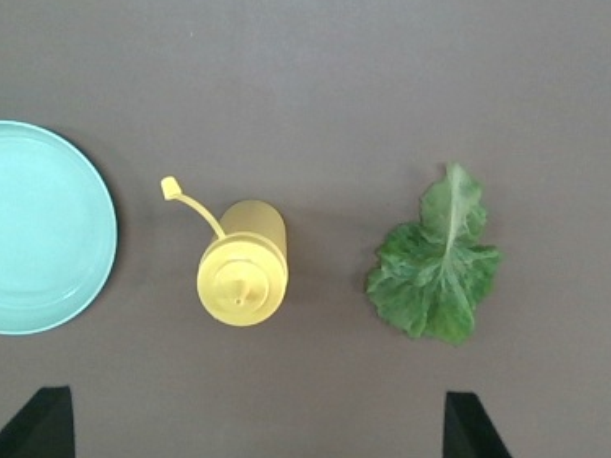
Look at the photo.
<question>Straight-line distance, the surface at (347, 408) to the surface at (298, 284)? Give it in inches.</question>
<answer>approximately 5.3in</answer>
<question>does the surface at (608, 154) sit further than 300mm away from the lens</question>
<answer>yes</answer>
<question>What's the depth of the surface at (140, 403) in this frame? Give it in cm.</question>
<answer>approximately 63.7cm</answer>
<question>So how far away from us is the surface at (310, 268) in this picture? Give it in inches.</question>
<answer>approximately 23.9in</answer>
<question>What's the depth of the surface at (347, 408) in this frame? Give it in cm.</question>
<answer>approximately 63.7cm</answer>
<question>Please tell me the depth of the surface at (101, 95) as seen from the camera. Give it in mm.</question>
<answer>approximately 570mm</answer>
